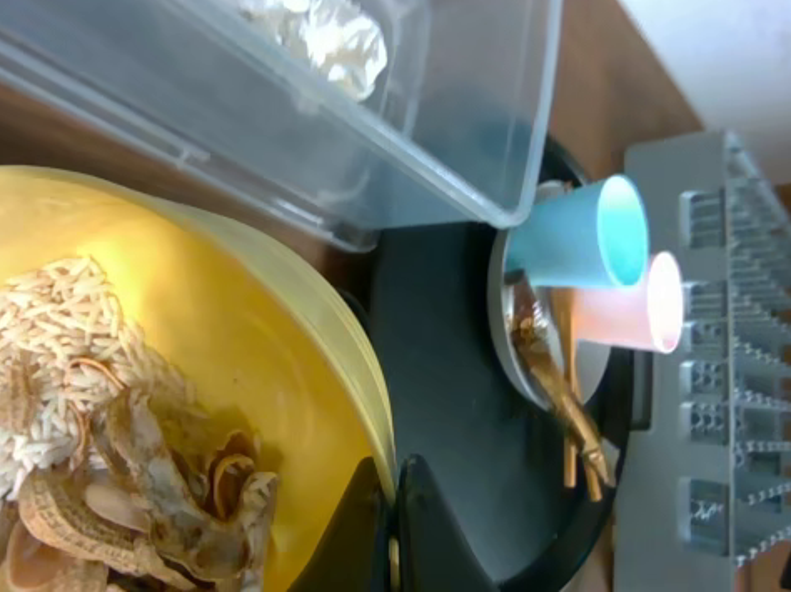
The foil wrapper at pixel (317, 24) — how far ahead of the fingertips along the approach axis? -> Roughly 20.4 cm.
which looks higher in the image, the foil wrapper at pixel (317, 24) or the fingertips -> The foil wrapper at pixel (317, 24).
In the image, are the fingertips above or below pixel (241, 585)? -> Above.
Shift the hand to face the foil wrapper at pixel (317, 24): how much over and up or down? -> 3.6 cm to the left, 7.4 cm up.
